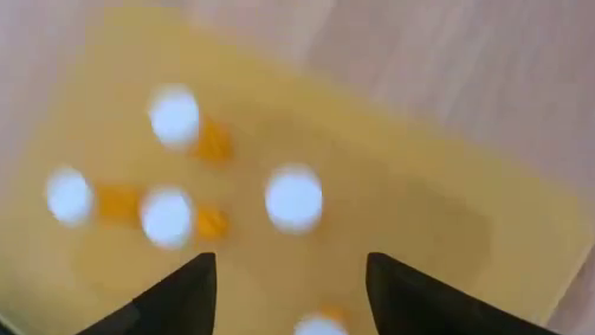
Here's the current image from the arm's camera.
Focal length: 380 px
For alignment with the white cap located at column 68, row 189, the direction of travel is left.
